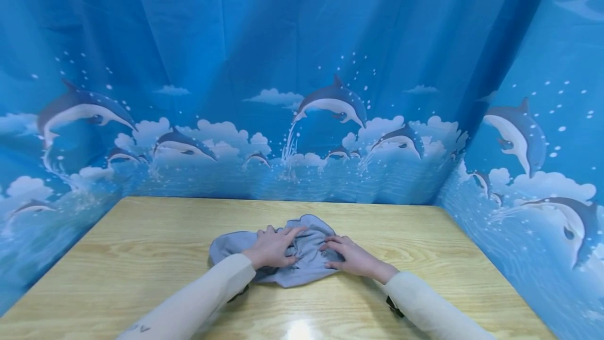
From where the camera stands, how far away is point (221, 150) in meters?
0.590

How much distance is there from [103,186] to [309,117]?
21.50 inches

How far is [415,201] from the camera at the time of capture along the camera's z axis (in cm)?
75.5

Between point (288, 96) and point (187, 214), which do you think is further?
point (187, 214)

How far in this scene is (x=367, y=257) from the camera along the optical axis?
0.450 meters

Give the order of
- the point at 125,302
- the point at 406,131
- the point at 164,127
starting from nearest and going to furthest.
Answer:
1. the point at 125,302
2. the point at 164,127
3. the point at 406,131

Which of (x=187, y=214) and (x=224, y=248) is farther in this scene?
(x=187, y=214)

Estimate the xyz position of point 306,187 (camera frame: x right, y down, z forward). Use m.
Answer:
(0.011, 0.057, 0.673)

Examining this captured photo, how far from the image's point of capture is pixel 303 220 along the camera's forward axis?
58.8 centimetres

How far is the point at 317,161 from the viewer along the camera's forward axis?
0.619 m

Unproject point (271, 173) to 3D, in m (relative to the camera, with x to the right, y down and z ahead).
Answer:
(-0.089, 0.008, 0.639)

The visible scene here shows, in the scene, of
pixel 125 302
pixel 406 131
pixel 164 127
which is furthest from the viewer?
pixel 406 131

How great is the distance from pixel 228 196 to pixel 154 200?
0.205m

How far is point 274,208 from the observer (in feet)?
2.200

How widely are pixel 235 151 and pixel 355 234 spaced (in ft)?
1.342

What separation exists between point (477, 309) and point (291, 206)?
19.56 inches

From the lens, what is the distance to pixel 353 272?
17.82 inches

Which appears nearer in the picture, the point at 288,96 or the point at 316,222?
the point at 288,96

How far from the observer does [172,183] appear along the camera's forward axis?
64.0 cm

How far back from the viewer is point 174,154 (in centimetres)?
57.2

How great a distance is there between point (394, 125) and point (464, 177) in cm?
26.6

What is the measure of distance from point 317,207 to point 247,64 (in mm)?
468

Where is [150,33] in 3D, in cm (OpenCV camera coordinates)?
(-29.4, -29.3, 43.2)
